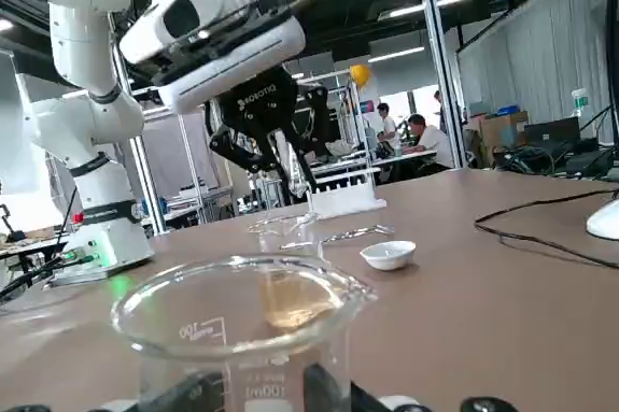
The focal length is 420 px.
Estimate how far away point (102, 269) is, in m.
0.889
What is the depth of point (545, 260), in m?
0.434
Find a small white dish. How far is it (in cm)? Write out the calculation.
Pixel: (392, 255)
Edge pixels: (362, 256), (412, 256)
Span in pixels = 412 - 362 = 50 px
Physical span ≈ 6.0 cm
Distance = focal length × physical span / span in pixels = 420 × 6.0 / 50 = 50.4 cm
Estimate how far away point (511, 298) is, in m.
0.361
